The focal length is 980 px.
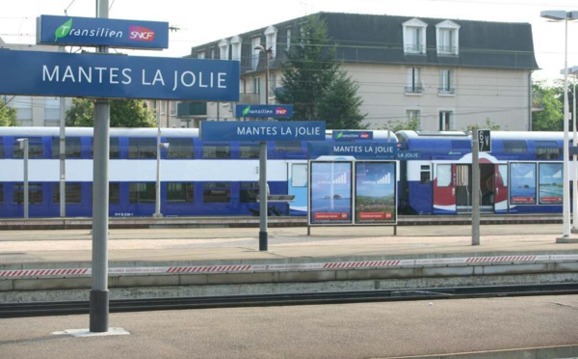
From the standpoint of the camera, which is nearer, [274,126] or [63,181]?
[274,126]

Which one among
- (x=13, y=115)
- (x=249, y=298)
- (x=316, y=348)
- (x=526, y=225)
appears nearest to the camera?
(x=316, y=348)

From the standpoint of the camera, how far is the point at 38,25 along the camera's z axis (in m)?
12.1

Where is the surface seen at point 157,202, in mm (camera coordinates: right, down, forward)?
(-5443, 937, 40406)

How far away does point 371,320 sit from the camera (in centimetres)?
1255

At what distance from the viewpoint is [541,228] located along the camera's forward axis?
35.2 meters

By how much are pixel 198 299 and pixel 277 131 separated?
7275 millimetres

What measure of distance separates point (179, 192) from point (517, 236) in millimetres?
15931

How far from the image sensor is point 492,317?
12.9 meters

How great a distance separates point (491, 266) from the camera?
20078 mm

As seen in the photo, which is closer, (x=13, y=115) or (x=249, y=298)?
(x=249, y=298)

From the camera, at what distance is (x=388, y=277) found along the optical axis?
1919 centimetres

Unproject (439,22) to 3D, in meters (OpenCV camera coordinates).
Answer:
(10.77, -11.19, 69.75)

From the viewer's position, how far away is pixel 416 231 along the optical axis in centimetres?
3303

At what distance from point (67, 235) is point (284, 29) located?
4253 centimetres

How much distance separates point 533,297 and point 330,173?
14.6 m

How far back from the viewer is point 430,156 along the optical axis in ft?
136

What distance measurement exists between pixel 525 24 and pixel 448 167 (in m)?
33.7

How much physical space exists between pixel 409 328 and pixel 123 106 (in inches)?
2002

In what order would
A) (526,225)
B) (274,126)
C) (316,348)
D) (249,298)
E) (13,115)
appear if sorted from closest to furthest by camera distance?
(316,348), (249,298), (274,126), (526,225), (13,115)

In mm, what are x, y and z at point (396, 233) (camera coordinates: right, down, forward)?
(3417, 1701, 31047)

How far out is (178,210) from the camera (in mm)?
41000
